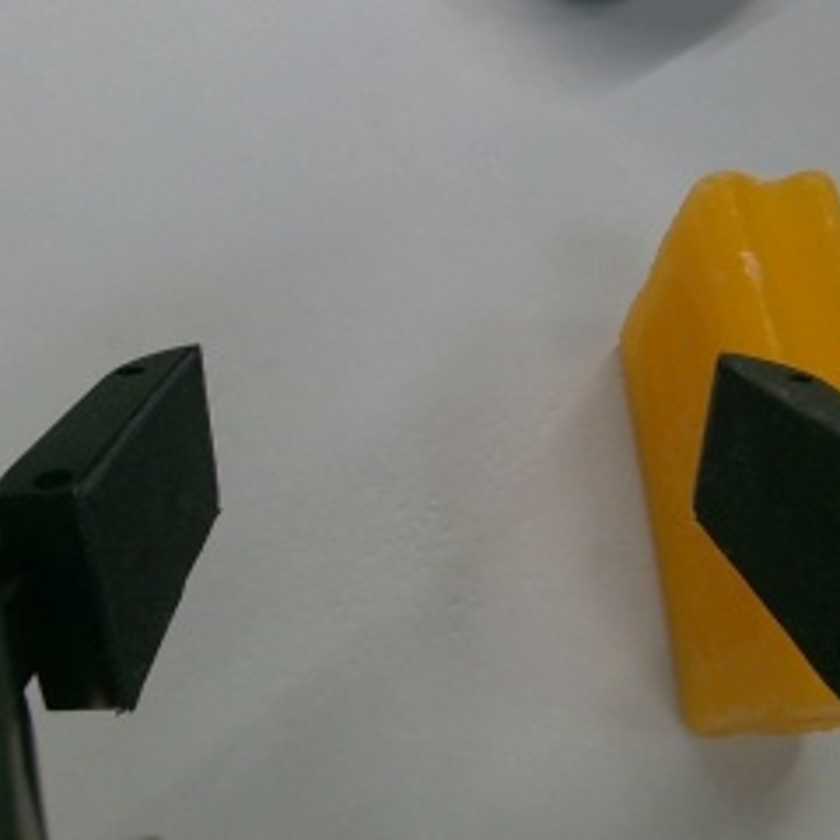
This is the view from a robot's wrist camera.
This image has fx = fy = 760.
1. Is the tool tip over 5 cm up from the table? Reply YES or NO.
YES
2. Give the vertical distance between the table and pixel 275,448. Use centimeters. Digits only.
0.0
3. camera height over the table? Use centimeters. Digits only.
18.0
